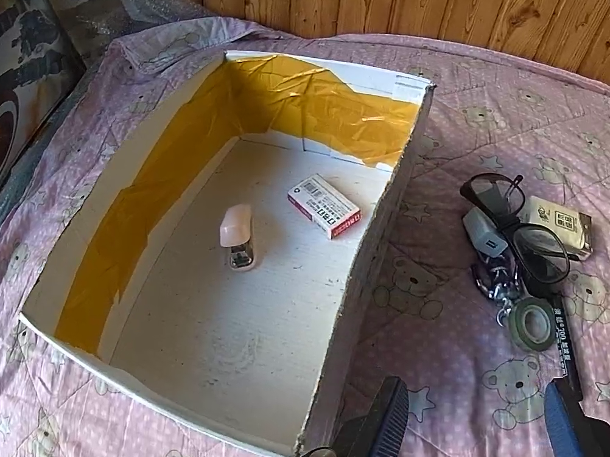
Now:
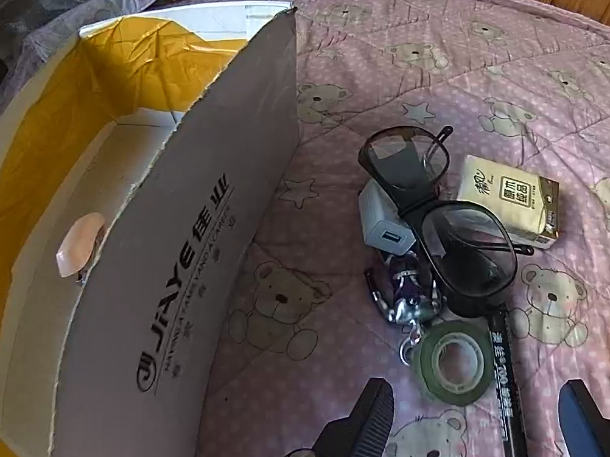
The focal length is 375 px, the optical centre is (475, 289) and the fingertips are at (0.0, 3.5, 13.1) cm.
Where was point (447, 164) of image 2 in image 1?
[523, 200]
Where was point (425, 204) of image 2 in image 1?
[513, 224]
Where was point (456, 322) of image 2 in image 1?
[533, 299]
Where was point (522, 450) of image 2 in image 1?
[577, 384]
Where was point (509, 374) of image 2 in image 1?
[567, 334]
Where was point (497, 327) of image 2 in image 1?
[556, 305]
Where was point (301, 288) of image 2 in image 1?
[427, 274]
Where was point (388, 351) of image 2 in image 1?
[488, 317]
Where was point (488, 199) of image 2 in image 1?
[548, 225]
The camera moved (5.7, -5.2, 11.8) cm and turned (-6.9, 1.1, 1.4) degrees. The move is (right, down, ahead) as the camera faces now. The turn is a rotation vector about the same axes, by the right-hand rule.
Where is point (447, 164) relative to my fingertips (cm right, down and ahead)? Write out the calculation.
Same point in image 1: (523, 200)
Lens distortion: too large to triangulate
Depth by eye ≈ 25.3 cm
Right of the camera ≈ -2.0 cm
Down from the camera ≈ -8.8 cm
Offset = (right, down, depth) - fingertips = (-2.0, -8.8, 25.3) - (0.0, 3.5, 13.1) = (-2.0, -12.3, 12.2) cm
Would closing now pinch that exact spot? no
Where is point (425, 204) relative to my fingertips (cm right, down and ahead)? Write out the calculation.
Same point in image 1: (513, 224)
Lens distortion: small
With the camera's turn undone = (513, 224) rotated by (6.9, -1.1, -1.4) degrees = (505, 176)
Parallax in x = 505 - 425 = 80 px
Pixels from centre = 505 - 475 = 30 px
Depth = (focal length * move right - pixels from centre * move ahead) / parallax = (375 * 5.7 - 30 * 11.8) / 80 = (2137.5 - 354) / 80 = 1783.5 / 80 = 22.3 cm
Right of the camera ≈ -3.1 cm
Down from the camera ≈ -5.2 cm
Offset = (right, down, depth) - fingertips = (-3.1, -5.2, 22.3) - (0.0, 3.5, 13.1) = (-3.1, -8.7, 9.2) cm
Would closing now pinch that exact spot? no
